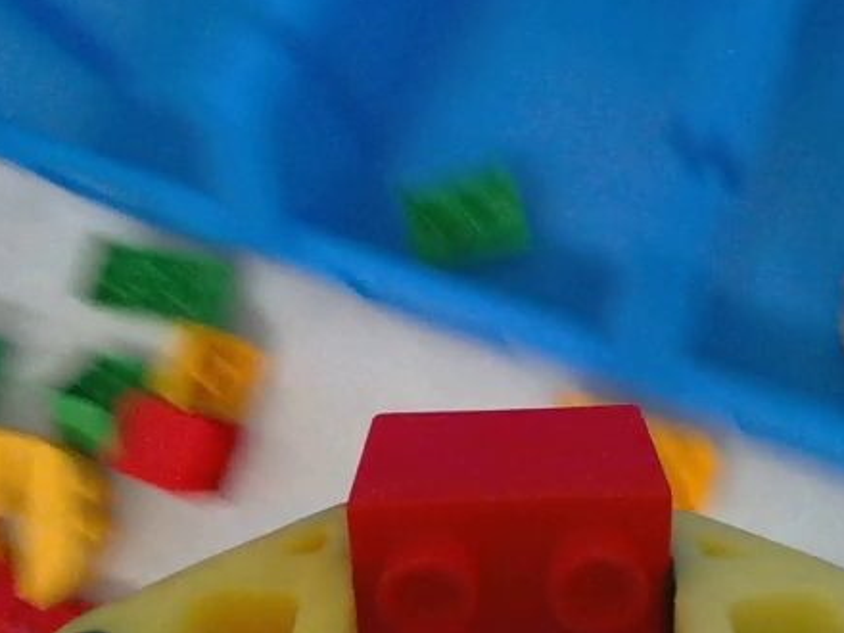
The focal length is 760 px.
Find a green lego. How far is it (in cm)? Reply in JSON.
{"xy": [467, 213], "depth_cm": 32.1}
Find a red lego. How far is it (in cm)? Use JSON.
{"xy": [507, 495], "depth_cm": 7.4}
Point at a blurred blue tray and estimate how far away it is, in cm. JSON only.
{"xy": [281, 35], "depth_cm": 25.6}
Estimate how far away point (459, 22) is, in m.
0.369
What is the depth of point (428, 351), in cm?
33.0
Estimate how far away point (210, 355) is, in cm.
32.0
